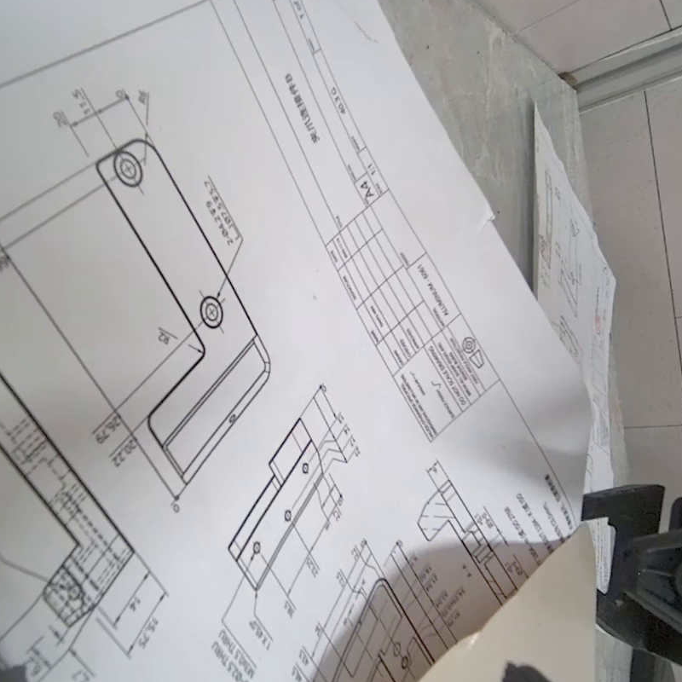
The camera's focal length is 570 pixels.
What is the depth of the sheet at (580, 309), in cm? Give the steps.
Actual size: about 24.5 cm
Edge pixels: (533, 121), (610, 427)
Size in the image = sqrt((610 - 533)^2 + (427 - 121)^2) = 316 px
Depth = focal length * actual size / size in the image = 570 * 24.5 / 316 = 44.2 cm
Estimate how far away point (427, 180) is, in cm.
24.2
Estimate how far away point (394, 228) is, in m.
0.21
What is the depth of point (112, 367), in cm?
12.0
